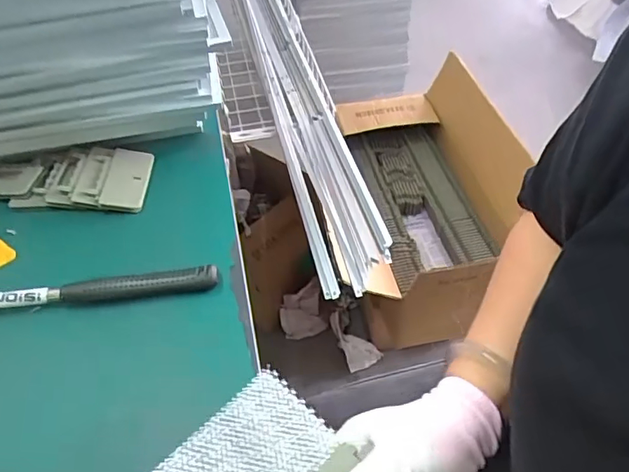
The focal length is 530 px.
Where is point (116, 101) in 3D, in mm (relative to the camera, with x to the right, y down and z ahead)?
(-193, -132, 521)

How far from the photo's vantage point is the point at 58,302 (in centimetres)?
46.4

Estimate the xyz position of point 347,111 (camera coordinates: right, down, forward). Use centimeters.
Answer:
(7.9, -29.8, 125.0)

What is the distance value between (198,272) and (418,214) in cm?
80.8

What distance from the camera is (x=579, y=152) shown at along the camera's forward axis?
0.992 ft

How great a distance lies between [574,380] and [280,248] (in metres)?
0.967

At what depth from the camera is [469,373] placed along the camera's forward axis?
1.281 ft

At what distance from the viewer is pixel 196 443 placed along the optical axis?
381mm

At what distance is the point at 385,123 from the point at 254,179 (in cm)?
36.7

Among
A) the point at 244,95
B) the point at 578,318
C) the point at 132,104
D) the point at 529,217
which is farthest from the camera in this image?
the point at 244,95

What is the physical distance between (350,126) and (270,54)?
256 mm

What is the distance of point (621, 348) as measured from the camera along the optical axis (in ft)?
0.740

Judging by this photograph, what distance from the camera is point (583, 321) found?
0.808 feet

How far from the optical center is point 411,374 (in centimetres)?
58.5

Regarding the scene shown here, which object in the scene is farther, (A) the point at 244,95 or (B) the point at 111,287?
(A) the point at 244,95

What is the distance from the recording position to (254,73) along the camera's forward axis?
1076 millimetres

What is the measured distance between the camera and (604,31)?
2017mm

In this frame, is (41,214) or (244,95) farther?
(244,95)

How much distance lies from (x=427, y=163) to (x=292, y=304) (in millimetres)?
476

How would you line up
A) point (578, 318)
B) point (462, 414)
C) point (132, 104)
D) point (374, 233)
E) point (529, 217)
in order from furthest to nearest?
point (374, 233)
point (132, 104)
point (529, 217)
point (462, 414)
point (578, 318)

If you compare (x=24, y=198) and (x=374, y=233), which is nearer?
(x=24, y=198)

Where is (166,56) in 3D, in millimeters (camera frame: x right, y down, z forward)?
(-143, -174, 513)

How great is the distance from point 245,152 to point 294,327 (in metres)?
0.432
